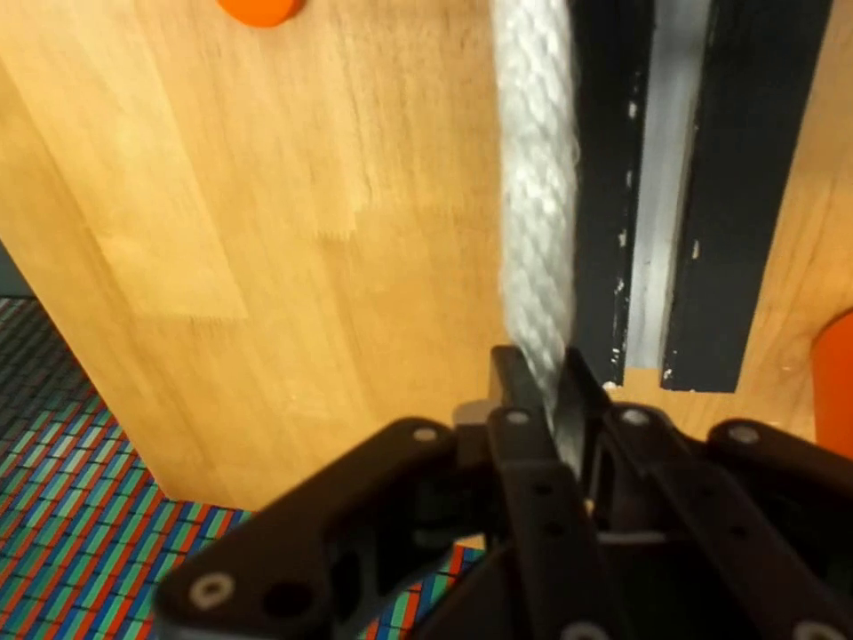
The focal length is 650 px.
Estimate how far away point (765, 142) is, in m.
0.18
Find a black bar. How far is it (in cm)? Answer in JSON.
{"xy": [766, 32], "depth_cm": 16.4}
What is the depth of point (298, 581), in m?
0.09
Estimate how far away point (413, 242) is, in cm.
30.9
